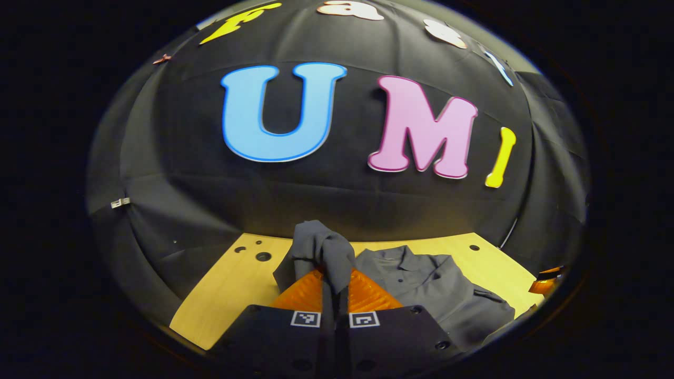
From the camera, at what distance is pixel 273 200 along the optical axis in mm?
488

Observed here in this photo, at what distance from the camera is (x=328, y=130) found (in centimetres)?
39.5

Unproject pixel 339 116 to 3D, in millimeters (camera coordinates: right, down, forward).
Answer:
(7, -219, 382)

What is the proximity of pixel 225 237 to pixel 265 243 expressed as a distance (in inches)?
7.82

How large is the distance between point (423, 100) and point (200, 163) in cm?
70.0

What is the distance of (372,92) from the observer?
35.7cm

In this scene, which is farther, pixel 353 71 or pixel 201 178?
pixel 201 178

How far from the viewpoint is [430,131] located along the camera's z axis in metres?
0.398

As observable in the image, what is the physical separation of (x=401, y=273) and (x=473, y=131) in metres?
0.580

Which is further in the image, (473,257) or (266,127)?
(473,257)

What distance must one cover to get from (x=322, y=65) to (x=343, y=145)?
10.28 inches

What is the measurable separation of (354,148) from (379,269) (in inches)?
15.80

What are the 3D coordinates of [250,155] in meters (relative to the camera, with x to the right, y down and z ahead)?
(-0.230, -0.115, 0.401)

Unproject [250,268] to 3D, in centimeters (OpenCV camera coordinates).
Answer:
(-25.4, 25.4, 40.8)

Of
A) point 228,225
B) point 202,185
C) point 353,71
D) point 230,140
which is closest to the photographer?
point 353,71

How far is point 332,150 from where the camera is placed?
0.420 metres

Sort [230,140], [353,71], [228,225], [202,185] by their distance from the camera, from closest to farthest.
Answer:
1. [353,71]
2. [230,140]
3. [202,185]
4. [228,225]

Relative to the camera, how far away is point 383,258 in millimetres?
513

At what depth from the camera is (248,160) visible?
0.413 m

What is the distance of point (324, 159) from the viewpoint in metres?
0.430

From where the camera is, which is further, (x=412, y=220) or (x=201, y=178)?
(x=412, y=220)

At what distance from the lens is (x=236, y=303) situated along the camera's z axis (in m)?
0.264

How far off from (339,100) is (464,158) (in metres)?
0.447
